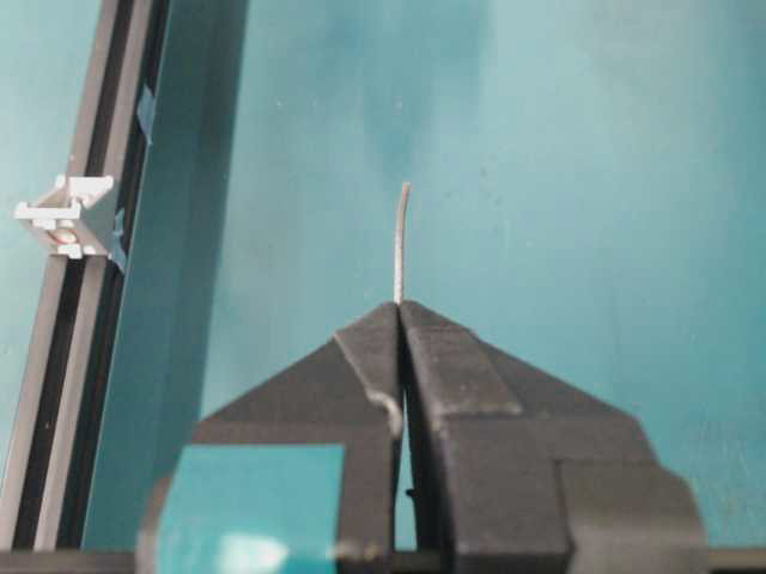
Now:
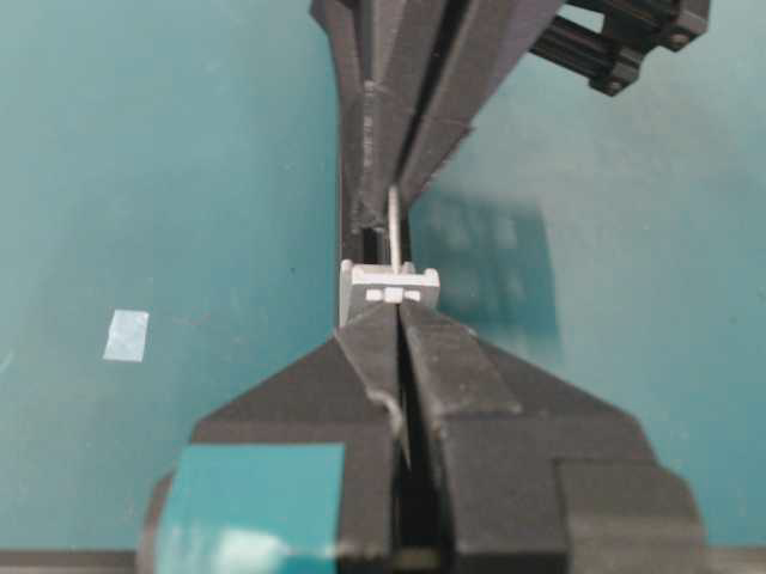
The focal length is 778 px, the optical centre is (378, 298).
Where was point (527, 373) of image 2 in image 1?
on the gripper
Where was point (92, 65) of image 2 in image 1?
out of view
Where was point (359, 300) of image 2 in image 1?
[31, 225]
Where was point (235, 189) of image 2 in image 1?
[45, 79]
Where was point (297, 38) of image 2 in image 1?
out of view
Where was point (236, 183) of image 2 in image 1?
[47, 73]
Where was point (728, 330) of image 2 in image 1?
[440, 208]
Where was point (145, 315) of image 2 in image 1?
out of view
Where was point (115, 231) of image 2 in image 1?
out of view
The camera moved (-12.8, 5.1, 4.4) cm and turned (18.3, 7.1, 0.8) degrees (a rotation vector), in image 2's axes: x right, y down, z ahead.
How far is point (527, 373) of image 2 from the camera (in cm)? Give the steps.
Same point in image 1: it moves with the camera, so can't triangulate
Depth by eye ≈ 9.9 cm
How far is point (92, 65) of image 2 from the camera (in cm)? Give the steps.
Same point in image 1: out of view, so can't triangulate
Depth by eye ≈ 30.3 cm
